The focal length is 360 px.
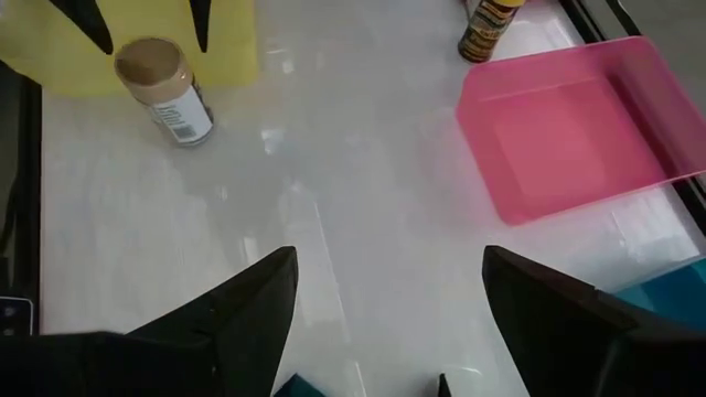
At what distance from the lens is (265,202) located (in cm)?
39.5

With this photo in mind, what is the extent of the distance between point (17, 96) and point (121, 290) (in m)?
0.28

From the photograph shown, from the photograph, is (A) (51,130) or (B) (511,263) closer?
(B) (511,263)

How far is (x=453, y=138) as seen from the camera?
0.45 metres

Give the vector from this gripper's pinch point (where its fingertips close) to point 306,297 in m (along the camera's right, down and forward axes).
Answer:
(-0.064, 0.080, 0.254)

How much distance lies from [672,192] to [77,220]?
0.69 metres

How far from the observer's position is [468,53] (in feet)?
1.57

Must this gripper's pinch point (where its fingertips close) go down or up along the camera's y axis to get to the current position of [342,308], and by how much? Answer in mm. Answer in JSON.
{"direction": "down", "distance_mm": 91}

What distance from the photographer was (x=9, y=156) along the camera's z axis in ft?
1.28

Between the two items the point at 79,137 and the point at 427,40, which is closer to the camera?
the point at 79,137

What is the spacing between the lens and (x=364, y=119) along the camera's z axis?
0.45 m

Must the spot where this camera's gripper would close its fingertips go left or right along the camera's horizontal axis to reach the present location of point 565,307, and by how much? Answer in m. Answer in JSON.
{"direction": "right", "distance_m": 0.030}

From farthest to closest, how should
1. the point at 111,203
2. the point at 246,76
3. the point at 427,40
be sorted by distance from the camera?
1. the point at 427,40
2. the point at 246,76
3. the point at 111,203

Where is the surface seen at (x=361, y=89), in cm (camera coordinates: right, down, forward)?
(0.3, -14.2, 46.0)

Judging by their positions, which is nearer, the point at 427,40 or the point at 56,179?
the point at 56,179

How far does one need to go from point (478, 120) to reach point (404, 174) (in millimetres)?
102

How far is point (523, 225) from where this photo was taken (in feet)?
1.35

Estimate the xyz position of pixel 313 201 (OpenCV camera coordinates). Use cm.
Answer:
(-5.1, 0.1, 40.1)

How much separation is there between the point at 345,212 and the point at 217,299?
0.33 m

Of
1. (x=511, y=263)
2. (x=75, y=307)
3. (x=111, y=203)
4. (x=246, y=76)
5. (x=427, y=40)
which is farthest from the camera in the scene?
(x=427, y=40)

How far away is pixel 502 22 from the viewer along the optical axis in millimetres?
421

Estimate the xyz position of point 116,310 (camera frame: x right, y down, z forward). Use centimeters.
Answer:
(-23.5, 10.7, 34.3)

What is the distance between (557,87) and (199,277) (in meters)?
0.51

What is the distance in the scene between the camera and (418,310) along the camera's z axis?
368mm

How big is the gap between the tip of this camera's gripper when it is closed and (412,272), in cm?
28.3

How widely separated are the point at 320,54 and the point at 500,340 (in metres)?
0.41

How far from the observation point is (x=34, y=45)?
38.4 centimetres
